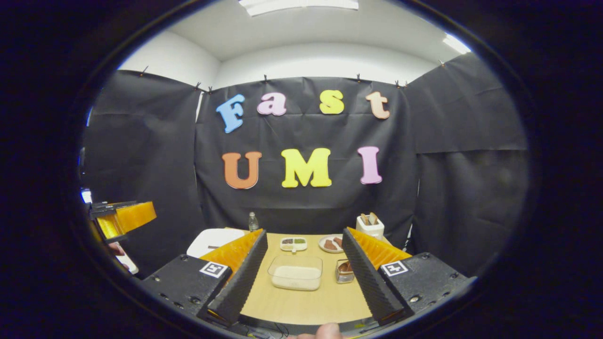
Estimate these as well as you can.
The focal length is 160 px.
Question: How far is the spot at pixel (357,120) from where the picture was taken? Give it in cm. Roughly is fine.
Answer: 109 centimeters.

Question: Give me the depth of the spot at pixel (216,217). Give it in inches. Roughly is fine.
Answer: 41 inches.

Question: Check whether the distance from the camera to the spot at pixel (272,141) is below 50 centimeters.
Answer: No.

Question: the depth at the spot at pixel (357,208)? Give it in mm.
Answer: 1056 millimeters.

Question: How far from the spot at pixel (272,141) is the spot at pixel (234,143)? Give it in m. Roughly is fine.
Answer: 0.29 meters.

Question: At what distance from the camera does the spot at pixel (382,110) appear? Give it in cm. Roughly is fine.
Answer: 109 centimeters.

